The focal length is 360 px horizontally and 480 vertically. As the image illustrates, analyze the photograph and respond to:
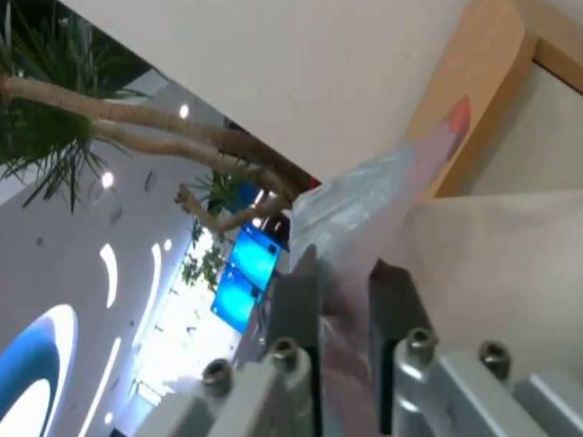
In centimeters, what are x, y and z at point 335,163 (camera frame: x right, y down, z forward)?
(9.8, -9.2, 79.5)

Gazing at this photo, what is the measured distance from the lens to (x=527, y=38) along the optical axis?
28.7 centimetres

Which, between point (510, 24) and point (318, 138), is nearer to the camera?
point (510, 24)

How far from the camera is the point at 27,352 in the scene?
309.2 centimetres

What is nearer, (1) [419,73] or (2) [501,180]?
(2) [501,180]

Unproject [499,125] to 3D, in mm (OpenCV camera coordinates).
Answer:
(191, -64, 317)

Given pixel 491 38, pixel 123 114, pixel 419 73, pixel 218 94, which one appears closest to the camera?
pixel 491 38

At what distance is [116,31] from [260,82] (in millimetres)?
342

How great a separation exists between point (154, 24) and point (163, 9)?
0.129ft

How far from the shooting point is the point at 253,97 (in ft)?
2.62

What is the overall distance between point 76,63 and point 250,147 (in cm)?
91.5

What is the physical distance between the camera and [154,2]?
30.76 inches

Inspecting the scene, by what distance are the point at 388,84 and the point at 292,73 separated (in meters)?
0.20

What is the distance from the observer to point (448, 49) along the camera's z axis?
601mm

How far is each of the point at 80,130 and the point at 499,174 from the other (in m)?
1.62

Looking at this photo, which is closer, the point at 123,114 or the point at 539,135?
the point at 539,135

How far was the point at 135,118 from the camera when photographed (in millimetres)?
1140

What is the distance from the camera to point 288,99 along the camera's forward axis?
2.535 feet

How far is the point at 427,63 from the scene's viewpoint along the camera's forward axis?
652mm

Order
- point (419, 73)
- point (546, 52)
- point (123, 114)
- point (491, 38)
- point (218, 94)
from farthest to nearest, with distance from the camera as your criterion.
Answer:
point (123, 114) → point (218, 94) → point (419, 73) → point (491, 38) → point (546, 52)

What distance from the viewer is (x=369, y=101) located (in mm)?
716

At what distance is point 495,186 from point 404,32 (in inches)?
14.67

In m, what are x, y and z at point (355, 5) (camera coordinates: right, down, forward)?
(0.119, -0.294, 0.654)
